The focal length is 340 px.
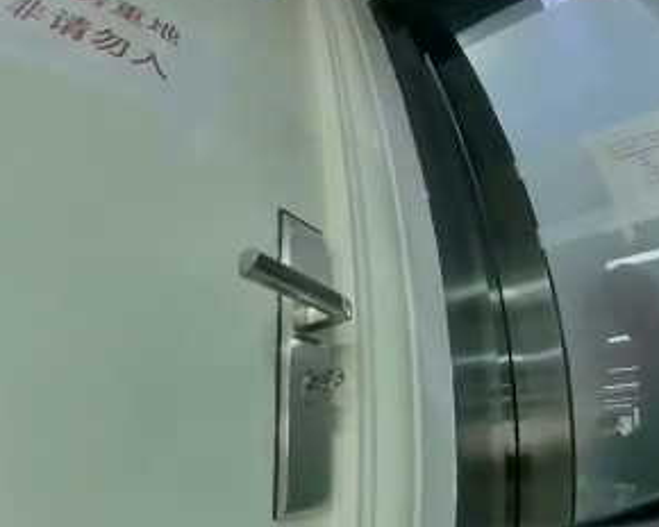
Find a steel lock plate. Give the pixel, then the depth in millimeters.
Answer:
(305, 414), 309 millimeters

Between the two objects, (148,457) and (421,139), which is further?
(421,139)

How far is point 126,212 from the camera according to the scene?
256mm

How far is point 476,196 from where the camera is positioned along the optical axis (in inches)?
31.30

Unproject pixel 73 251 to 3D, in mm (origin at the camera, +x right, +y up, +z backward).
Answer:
(-179, 20, -210)

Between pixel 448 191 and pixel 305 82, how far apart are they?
1.186 feet

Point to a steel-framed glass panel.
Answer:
(480, 255)

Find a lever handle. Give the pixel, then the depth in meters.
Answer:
(292, 285), 0.276 meters

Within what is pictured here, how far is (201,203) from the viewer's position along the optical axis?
1.055 ft

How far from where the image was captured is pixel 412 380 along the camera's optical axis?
40.9 centimetres

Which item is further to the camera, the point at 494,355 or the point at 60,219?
the point at 494,355

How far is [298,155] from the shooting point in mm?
485

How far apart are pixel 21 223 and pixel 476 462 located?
0.66 m

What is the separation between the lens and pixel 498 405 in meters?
0.55

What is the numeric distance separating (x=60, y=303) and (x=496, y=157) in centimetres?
91.3

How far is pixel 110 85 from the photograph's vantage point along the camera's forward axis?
0.29 meters

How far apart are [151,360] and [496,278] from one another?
0.68m

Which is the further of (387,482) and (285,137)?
(285,137)

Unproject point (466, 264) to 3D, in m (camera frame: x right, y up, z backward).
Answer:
(0.262, 0.006, -0.676)

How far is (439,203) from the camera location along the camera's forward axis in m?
0.76
